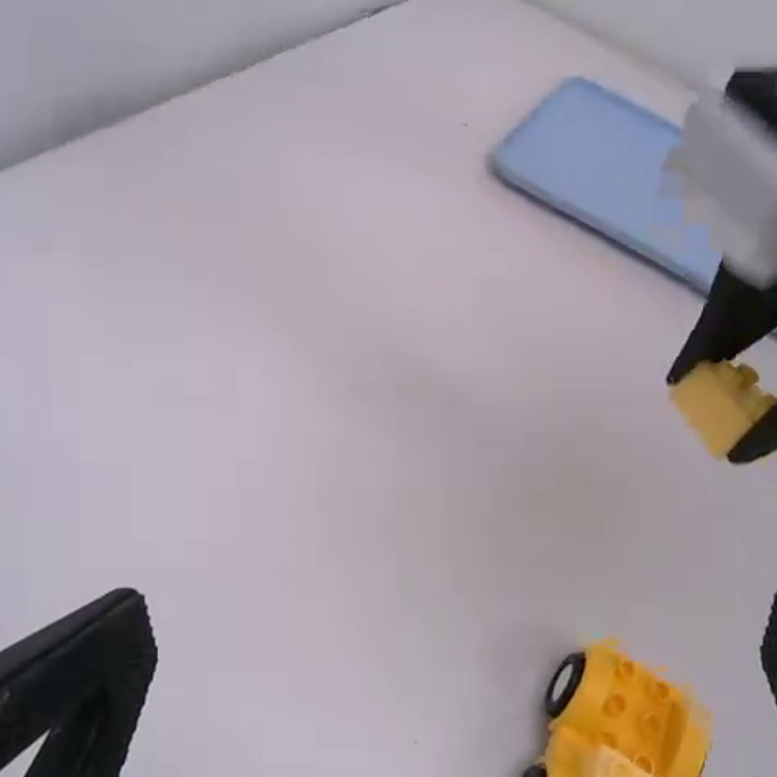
The small yellow block: how wide?
a. 1.7 in
b. 1.2 in
-> b.
what depth is the small yellow block at
a. 14.4 in
b. 9.2 in
-> b.
